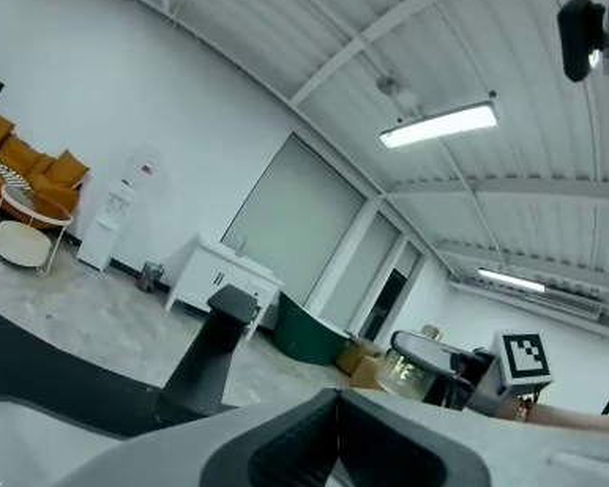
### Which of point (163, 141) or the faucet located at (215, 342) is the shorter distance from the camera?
The faucet located at (215, 342), it seems.

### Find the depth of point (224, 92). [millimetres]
Point (224, 92) sits about 2722 mm away.

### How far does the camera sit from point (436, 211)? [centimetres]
Depth: 352.2 cm.

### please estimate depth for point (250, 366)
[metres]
Depth: 2.061 m.

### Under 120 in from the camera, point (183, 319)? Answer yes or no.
yes

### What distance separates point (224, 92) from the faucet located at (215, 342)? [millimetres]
Around 3310 mm.

